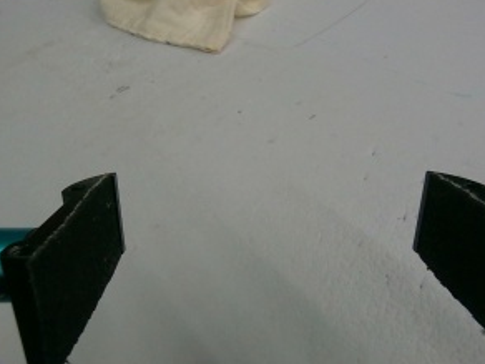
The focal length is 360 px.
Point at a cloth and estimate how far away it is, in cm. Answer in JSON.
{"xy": [180, 12], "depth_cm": 29.3}
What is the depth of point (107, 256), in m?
0.090
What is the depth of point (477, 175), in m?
0.184
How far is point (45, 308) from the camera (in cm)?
6.3
